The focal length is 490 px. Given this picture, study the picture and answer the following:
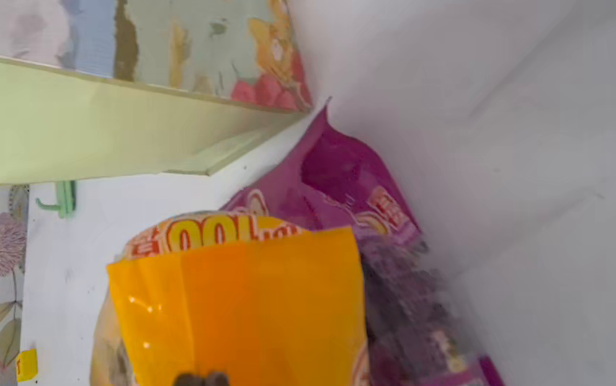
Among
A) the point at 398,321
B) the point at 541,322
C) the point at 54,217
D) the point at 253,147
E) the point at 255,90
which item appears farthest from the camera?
the point at 54,217

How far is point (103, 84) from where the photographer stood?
20.8cm

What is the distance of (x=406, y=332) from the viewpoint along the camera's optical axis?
19.4 centimetres

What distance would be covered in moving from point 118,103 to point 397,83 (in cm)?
14.1

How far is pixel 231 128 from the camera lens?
277 mm

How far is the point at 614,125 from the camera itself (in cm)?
20.0

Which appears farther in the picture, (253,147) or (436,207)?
(253,147)

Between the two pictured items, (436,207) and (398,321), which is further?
(436,207)

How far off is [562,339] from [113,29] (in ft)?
0.706

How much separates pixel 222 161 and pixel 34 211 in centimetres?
45.4

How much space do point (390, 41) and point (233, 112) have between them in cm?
8.9

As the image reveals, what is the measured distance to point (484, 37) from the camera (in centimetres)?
22.8

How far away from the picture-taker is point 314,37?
0.292 meters

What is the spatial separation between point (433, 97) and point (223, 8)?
11.5 centimetres

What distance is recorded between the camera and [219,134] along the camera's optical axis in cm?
27.9

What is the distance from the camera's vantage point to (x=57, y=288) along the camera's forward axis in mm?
568

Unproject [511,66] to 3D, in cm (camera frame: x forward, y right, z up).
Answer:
(22.1, 8.1, 5.1)

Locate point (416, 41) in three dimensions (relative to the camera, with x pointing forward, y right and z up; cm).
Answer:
(24.8, 5.0, 7.1)

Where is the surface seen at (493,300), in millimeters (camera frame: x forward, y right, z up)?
(228, 71, -39)

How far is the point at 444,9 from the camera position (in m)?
0.239

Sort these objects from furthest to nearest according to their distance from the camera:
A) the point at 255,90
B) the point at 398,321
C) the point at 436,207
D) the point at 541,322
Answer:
the point at 255,90 → the point at 436,207 → the point at 541,322 → the point at 398,321

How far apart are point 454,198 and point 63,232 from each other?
0.492m

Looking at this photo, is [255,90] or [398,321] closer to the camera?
[398,321]
